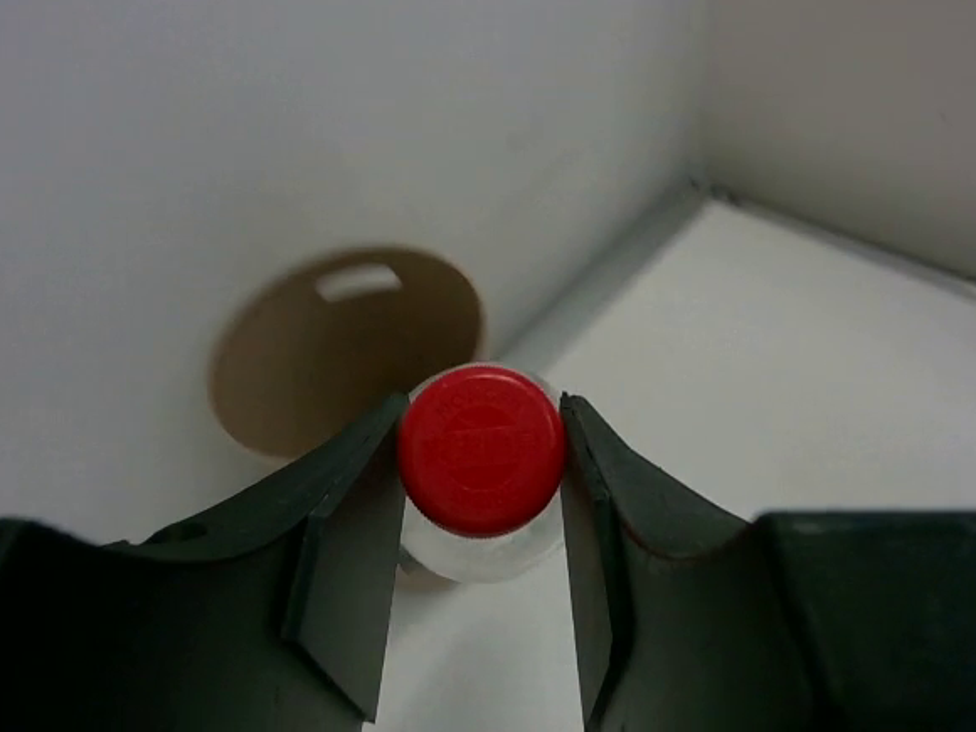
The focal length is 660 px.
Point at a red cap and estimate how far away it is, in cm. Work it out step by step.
Pixel: (482, 428)
Edge pixels: (481, 366), (481, 535)
Size in the image = 535 - 366 = 169 px
Physical size ≈ 3.1 cm
Depth = focal length * physical size / size in the image = 660 * 3.1 / 169 = 12.1 cm
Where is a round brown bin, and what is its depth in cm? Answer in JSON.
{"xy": [359, 323], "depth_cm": 54.2}
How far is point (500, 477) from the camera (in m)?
0.116
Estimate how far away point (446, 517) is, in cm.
11.5
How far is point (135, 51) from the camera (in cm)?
36.3
